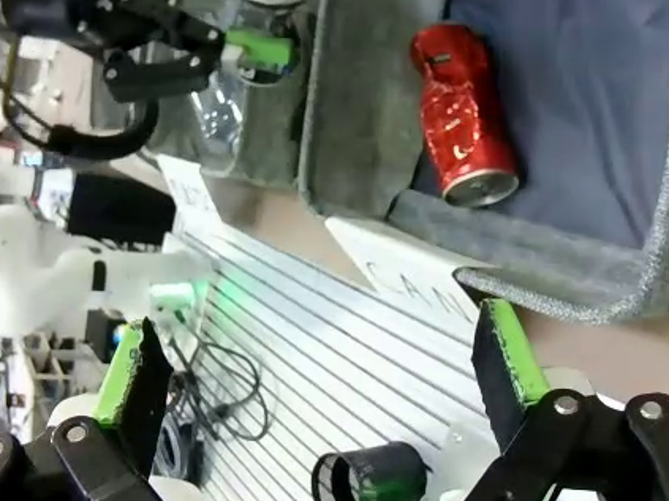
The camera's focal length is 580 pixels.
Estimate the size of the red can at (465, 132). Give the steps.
Physical size ≈ 13.0 cm
Edges: (438, 26), (484, 205)
Size in pixels = sqrt((484 - 438)^2 + (205 - 26)^2) = 185 px
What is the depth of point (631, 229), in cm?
29.7
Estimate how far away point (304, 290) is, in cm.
80.4
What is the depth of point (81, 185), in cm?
197.9
